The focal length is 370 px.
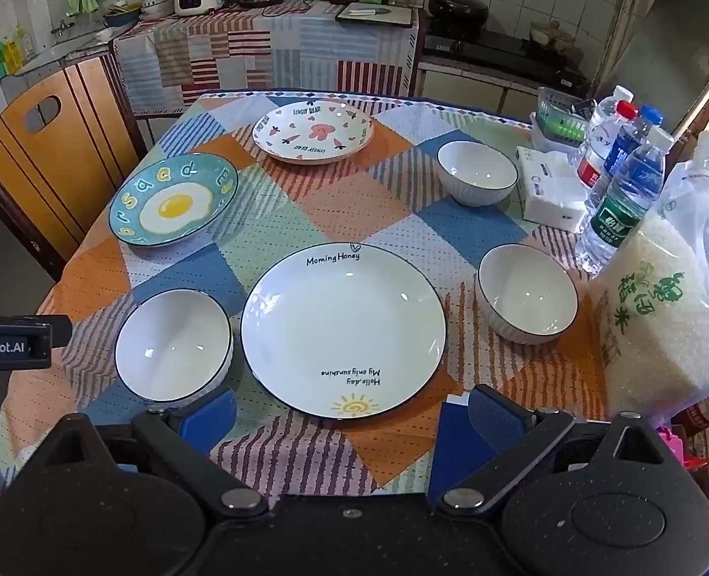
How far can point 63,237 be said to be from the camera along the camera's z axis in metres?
0.580

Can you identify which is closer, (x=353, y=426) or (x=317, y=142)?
(x=353, y=426)

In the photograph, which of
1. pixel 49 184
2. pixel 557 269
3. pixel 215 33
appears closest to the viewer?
pixel 557 269

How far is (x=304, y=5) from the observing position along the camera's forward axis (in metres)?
1.260

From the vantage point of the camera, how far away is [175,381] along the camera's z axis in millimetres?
334

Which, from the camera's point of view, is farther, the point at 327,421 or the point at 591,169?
the point at 591,169

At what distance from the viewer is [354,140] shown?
590 millimetres

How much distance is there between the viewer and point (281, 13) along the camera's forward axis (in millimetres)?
1174

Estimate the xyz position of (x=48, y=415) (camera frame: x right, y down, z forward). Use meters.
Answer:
(-0.344, 0.138, 0.303)

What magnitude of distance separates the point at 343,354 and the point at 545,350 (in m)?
0.226

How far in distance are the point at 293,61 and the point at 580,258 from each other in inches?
51.19

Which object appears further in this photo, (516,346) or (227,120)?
(227,120)

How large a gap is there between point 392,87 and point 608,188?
3.827 feet

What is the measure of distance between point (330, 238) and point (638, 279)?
0.359m

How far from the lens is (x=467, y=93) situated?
1.299 meters

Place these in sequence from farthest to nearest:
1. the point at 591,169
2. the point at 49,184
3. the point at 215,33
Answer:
the point at 215,33
the point at 49,184
the point at 591,169

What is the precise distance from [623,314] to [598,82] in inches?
45.33

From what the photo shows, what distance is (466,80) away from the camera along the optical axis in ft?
4.114

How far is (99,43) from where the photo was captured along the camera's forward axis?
3.859 feet

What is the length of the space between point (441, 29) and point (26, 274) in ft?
6.589

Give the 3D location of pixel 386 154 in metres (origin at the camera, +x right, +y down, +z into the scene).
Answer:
(0.052, -0.216, 0.587)

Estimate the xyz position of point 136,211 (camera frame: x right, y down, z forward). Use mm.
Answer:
(-320, -117, 485)

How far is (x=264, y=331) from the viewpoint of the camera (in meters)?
0.370
